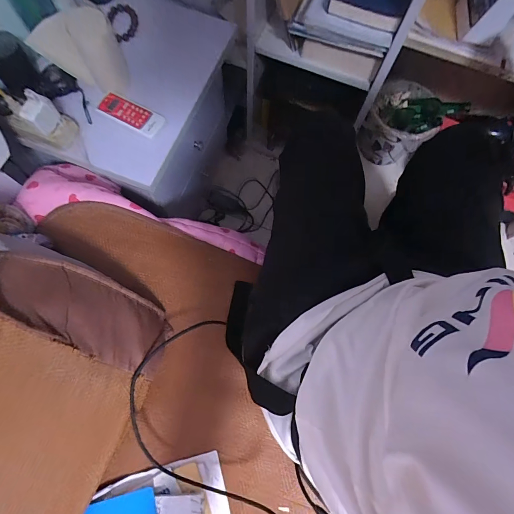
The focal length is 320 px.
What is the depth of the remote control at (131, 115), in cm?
60.2
